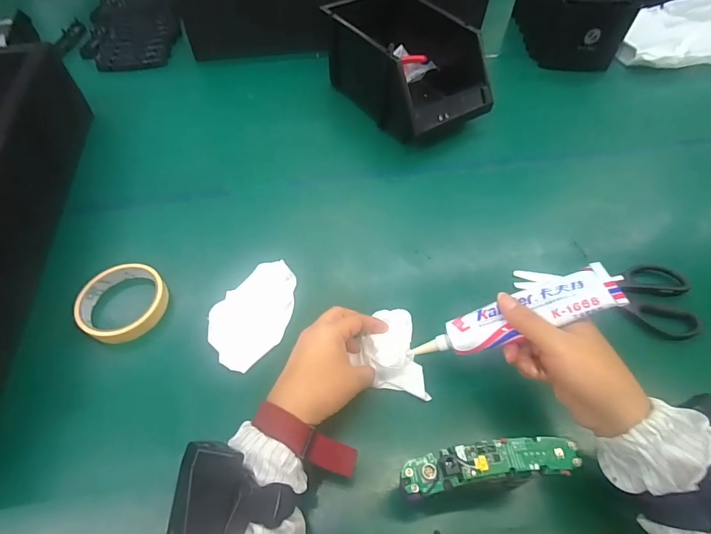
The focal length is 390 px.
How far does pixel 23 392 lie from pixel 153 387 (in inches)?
4.46

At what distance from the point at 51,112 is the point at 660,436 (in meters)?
0.732

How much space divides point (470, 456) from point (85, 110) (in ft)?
2.354

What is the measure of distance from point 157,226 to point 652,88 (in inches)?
32.43

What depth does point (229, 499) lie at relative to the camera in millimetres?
239

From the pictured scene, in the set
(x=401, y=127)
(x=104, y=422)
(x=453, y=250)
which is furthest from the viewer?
(x=401, y=127)

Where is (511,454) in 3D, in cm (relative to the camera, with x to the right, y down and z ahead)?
(10.5, 12.6, 26.0)

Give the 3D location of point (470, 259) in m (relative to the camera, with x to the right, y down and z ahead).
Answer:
(0.140, -0.009, 0.470)

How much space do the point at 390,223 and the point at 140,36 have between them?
2.200 ft

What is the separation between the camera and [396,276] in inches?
18.26

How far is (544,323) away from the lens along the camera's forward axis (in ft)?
0.995

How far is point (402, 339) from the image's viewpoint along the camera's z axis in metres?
0.380

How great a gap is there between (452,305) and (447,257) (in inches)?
2.53

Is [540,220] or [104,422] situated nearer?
[104,422]

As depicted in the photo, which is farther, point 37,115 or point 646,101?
point 646,101

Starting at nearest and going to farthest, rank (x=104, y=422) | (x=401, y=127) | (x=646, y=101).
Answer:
(x=104, y=422) → (x=401, y=127) → (x=646, y=101)

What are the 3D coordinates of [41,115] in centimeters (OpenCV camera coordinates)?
(-40.0, -19.3, 49.4)

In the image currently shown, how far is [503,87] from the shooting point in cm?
66.8

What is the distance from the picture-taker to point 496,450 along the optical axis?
0.261 metres

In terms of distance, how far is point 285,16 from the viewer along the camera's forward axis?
681mm

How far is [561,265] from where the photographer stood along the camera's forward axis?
1.517 feet

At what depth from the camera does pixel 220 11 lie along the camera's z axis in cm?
65.3

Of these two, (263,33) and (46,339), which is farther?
(263,33)
